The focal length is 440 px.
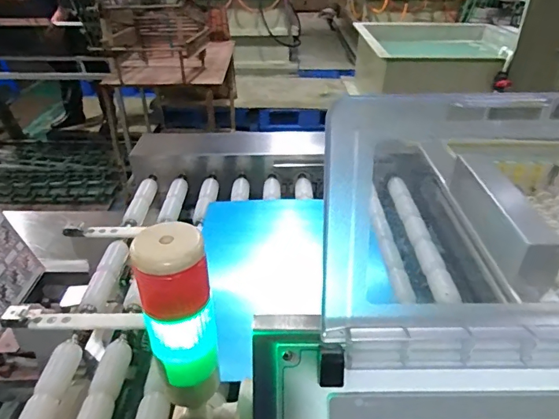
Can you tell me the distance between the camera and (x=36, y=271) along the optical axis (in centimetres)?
111.7

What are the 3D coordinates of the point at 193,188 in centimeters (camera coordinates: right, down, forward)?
(-24.0, -6.0, 122.0)

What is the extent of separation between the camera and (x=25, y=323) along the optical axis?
2.420 ft

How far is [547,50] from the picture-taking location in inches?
90.88

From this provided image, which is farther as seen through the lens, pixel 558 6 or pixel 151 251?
pixel 558 6

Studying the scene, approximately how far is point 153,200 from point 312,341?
90.6 centimetres

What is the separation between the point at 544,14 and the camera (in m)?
2.21

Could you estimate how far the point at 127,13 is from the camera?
7.944 ft

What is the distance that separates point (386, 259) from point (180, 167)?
0.65 metres

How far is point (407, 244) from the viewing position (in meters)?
1.01

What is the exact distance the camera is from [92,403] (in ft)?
2.05

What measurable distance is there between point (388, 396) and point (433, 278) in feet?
1.79

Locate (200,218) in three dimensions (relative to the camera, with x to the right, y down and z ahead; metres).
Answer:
(-0.189, 0.022, 1.043)

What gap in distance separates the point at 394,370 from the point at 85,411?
482mm

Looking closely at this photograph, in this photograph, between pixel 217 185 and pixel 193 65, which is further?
pixel 193 65

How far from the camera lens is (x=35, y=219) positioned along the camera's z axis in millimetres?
1308

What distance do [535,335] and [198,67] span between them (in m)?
2.76

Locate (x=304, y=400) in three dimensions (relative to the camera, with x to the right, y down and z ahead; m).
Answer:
(0.019, 0.148, 0.339)

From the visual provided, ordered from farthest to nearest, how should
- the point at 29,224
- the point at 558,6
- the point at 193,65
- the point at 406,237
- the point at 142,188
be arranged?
1. the point at 193,65
2. the point at 558,6
3. the point at 29,224
4. the point at 142,188
5. the point at 406,237

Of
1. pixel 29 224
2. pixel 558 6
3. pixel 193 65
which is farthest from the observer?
pixel 193 65

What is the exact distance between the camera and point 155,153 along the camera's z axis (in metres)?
1.21

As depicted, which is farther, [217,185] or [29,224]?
[29,224]
